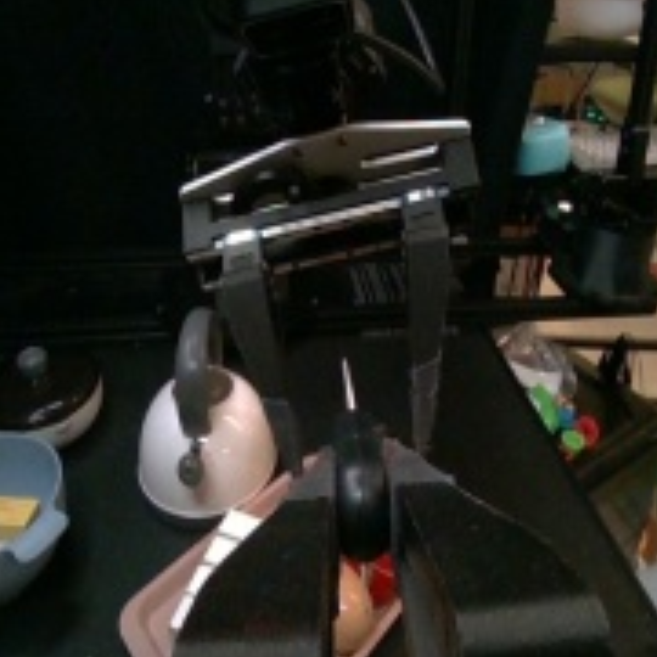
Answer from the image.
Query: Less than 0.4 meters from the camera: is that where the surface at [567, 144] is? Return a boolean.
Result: False
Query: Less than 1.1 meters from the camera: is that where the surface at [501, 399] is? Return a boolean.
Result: True
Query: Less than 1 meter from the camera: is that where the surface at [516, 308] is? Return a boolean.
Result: True
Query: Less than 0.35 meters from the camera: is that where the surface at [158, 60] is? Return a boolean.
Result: False
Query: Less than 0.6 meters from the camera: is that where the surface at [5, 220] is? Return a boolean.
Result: False
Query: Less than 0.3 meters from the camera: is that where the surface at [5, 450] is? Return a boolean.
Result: False
